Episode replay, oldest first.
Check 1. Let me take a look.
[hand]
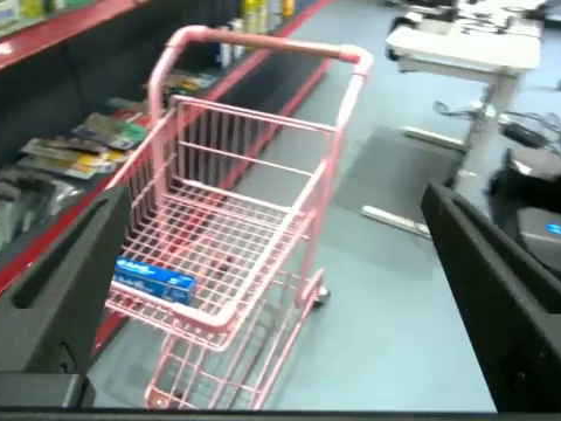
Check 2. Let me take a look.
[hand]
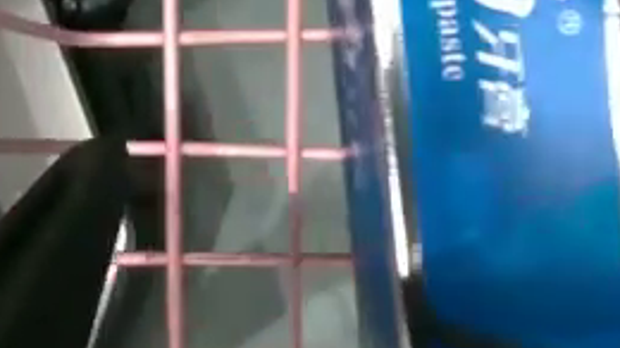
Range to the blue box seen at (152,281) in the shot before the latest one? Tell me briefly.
About 65cm.
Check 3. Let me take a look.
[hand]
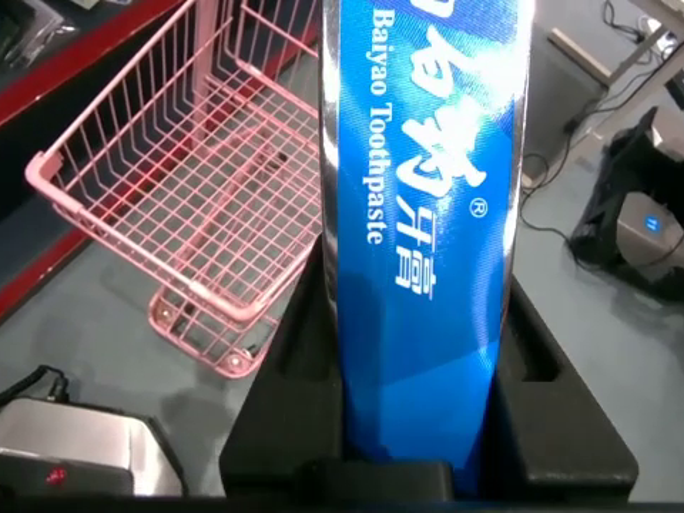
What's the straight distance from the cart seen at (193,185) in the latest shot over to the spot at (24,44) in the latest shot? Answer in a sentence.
I'd say 57cm.
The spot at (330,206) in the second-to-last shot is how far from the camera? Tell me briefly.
Depth: 80cm.
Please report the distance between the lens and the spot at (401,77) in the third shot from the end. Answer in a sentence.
Its depth is about 252cm.
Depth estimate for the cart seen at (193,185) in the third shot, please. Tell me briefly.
Somewhere near 135cm.
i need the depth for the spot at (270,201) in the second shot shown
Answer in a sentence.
Its depth is about 81cm.
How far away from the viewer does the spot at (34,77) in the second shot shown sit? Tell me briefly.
Roughly 59cm from the viewpoint.
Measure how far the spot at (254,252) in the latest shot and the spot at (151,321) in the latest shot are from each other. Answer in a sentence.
It's about 34cm.
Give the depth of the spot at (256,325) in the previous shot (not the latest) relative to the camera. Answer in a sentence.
The spot at (256,325) in the previous shot (not the latest) sits about 81cm away.
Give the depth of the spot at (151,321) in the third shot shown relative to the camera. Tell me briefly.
Maybe 109cm.
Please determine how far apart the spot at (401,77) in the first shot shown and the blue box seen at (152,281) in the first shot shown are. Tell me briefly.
Best guess: 232cm.
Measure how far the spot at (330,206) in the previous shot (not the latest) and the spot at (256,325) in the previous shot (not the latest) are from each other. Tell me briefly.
About 14cm, straight-line.
